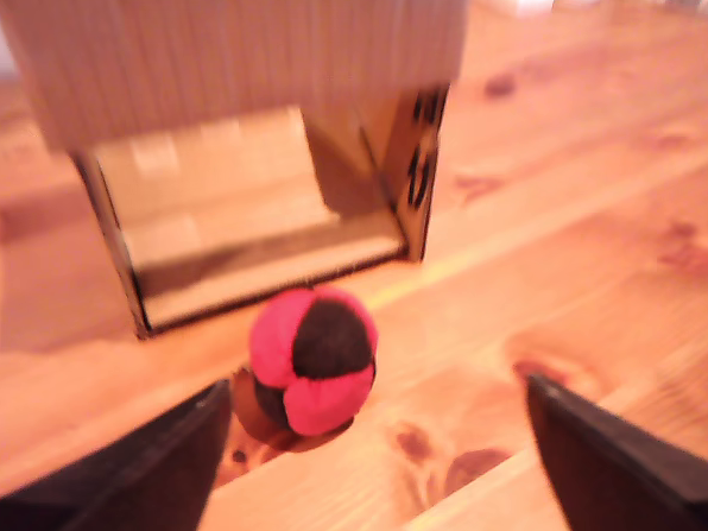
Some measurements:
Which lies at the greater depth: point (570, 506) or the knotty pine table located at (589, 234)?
Between point (570, 506) and the knotty pine table located at (589, 234), the object deeper in the scene is the knotty pine table located at (589, 234).
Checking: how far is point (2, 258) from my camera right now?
The distance from the camera to point (2, 258) is 290 mm.
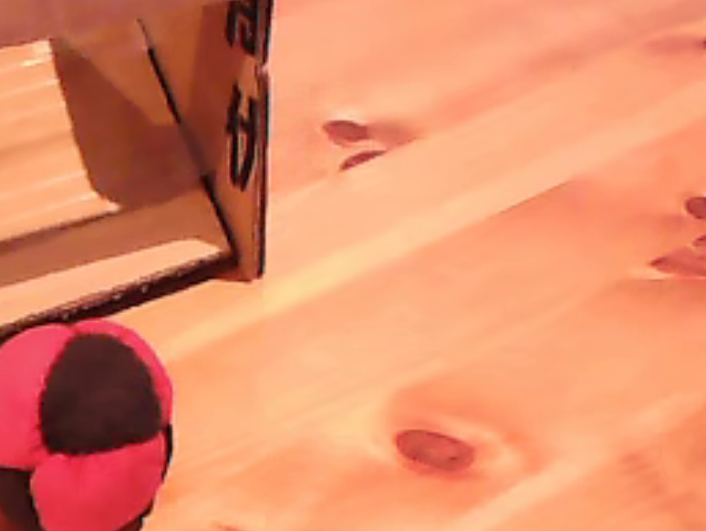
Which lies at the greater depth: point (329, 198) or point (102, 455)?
Between point (329, 198) and point (102, 455), the object deeper in the scene is point (329, 198).
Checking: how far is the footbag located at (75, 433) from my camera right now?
The distance from the camera to the footbag located at (75, 433) is 289 mm.
